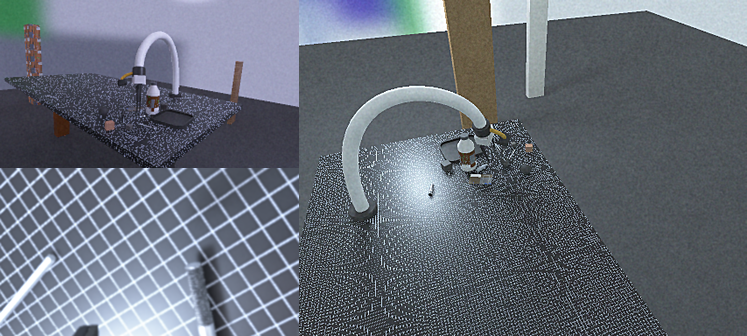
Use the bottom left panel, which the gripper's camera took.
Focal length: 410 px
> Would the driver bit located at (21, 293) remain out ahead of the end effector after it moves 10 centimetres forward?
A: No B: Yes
A: No
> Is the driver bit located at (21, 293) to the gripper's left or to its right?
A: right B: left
B: left
